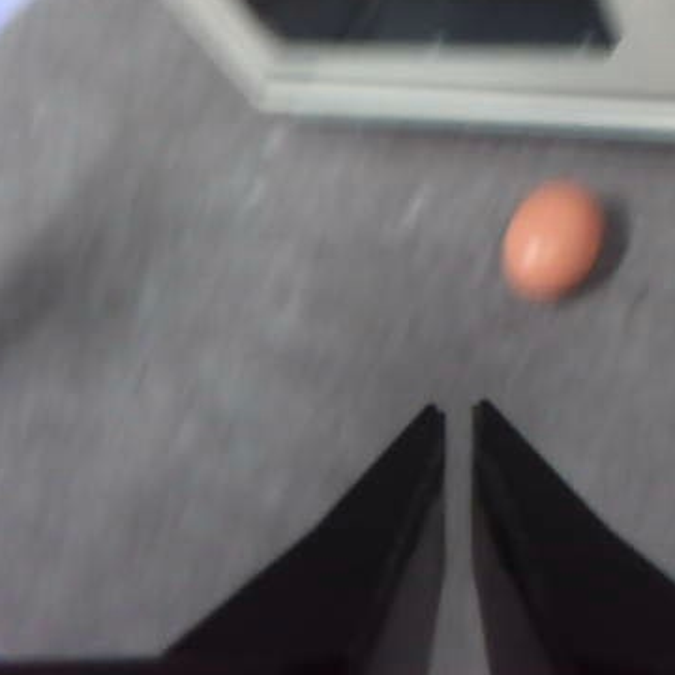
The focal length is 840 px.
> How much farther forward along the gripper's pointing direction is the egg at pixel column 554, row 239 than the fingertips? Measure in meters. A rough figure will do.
0.24 meters.
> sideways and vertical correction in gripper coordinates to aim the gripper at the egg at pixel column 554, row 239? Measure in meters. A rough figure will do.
Right 0.04 meters, down 0.07 meters.
